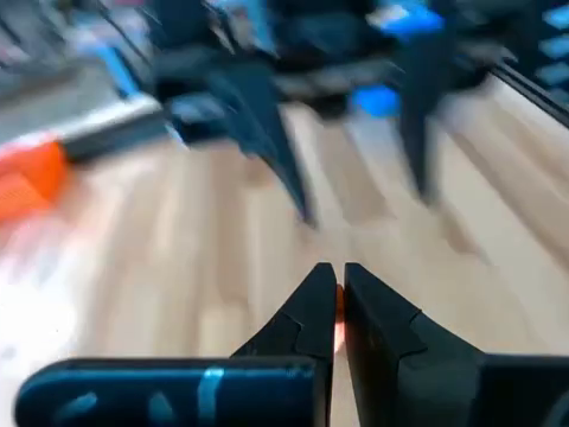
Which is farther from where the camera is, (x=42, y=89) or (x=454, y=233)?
(x=42, y=89)

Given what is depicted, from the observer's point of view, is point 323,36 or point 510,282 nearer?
point 323,36

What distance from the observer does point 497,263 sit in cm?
26.8

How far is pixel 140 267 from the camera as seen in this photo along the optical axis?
0.39m

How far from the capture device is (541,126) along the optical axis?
0.35 metres

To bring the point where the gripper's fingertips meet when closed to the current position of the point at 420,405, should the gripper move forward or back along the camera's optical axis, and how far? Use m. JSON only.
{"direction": "back", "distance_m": 0.057}

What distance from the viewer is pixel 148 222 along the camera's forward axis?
0.44 meters

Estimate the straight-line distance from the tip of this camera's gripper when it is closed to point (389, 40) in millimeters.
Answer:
129

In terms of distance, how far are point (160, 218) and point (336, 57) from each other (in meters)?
0.32

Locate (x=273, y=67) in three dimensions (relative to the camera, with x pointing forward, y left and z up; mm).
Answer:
(192, 5, 73)

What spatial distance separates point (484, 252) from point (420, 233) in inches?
2.01

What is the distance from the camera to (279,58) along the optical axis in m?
0.19

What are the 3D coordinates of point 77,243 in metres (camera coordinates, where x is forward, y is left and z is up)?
(0.457, 0.239, -0.035)

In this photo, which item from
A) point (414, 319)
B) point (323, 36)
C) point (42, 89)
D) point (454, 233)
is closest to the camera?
point (414, 319)

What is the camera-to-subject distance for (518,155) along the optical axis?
33.6 cm

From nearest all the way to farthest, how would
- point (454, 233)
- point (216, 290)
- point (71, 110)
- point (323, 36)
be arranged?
point (323, 36)
point (454, 233)
point (216, 290)
point (71, 110)

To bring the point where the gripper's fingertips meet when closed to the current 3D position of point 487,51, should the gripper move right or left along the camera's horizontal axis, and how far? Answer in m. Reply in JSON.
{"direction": "right", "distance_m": 0.089}

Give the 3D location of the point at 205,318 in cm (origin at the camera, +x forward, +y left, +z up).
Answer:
(31.9, 6.4, -8.6)

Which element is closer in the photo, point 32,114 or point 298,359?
point 298,359

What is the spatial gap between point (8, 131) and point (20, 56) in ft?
7.25

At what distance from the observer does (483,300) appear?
0.25 metres

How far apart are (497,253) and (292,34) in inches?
8.37

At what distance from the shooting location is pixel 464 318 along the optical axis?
0.813 feet

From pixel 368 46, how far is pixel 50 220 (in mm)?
491

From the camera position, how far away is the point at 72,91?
12.771ft

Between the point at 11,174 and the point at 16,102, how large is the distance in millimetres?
4498

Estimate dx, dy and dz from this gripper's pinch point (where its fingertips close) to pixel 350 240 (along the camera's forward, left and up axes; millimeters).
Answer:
(219, -40, -3)
